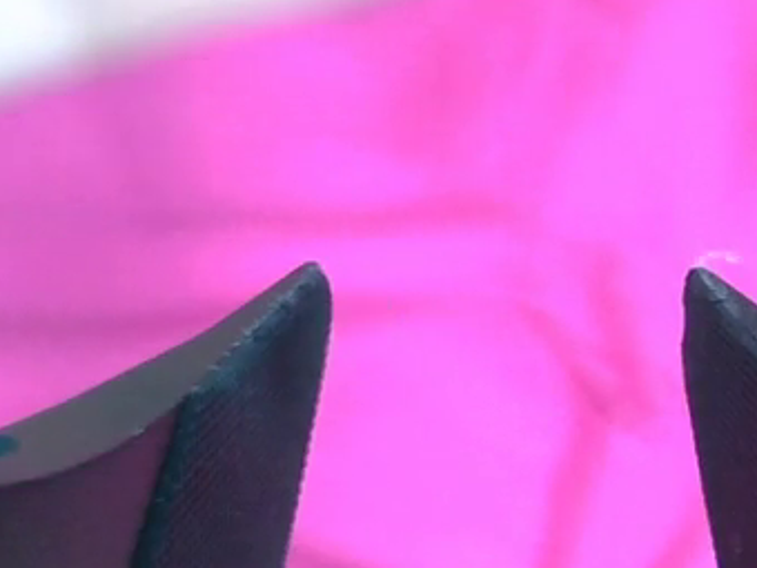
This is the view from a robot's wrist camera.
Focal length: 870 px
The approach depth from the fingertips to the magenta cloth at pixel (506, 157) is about 13.5 cm.
